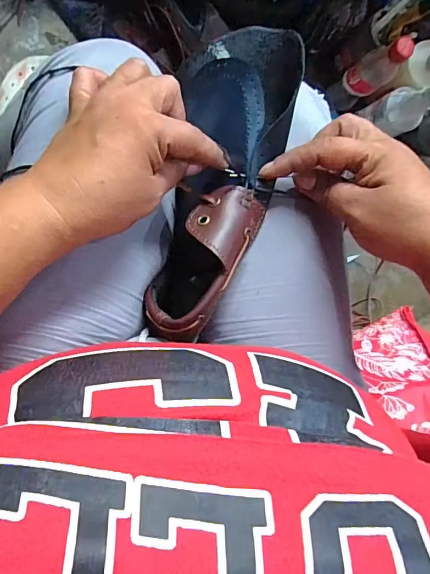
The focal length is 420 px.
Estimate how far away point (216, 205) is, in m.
0.28
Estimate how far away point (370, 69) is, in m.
0.65
